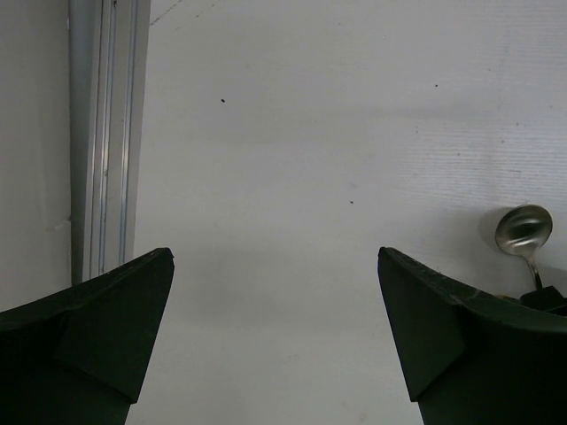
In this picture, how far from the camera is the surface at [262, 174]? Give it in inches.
14.6 inches
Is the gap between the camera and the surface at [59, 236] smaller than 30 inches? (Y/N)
Y
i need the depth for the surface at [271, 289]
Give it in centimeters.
37.3 centimeters
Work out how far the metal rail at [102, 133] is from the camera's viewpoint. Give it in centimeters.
43.1 centimeters
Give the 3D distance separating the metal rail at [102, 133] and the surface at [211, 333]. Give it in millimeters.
280 millimeters
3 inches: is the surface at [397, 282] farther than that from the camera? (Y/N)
Y
